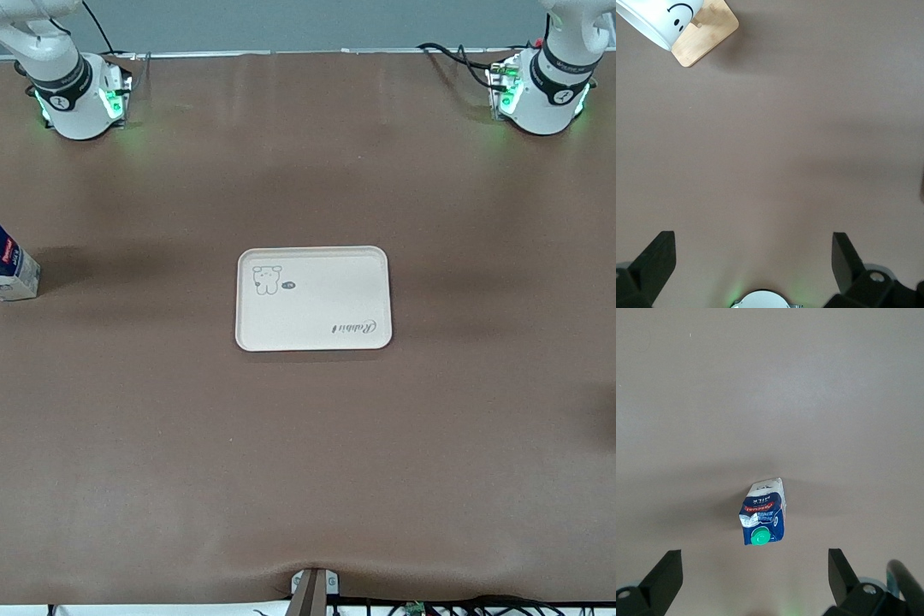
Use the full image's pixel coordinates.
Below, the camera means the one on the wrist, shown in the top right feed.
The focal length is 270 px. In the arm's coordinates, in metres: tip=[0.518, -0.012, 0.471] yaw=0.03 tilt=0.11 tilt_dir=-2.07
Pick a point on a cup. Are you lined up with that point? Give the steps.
Cup: pixel (659, 9)
Spot straight below the gripper: (777, 135)
Error right in the picture ≈ -0.130 m
Error up in the picture ≈ 0.196 m
Picture right, in the arm's axes = (cos(yaw), sin(yaw)) = (cos(0.03), sin(0.03)) = (1.000, 0.030)
Picture up, in the arm's axes = (-sin(yaw), cos(yaw)) = (-0.030, 1.000)
Move = error right × picture right + error up × picture up = -0.130 × (1.000, 0.030) + 0.196 × (-0.030, 1.000) = (-0.136, 0.192) m
Goal = tip + move = (0.518, -0.012) + (-0.136, 0.192) = (0.382, 0.180) m
Length of the move = √((-0.136)² + 0.192²) = 0.235 m
Lined up (within 0.02 m)? 0.235 ≥ 0.02, so no
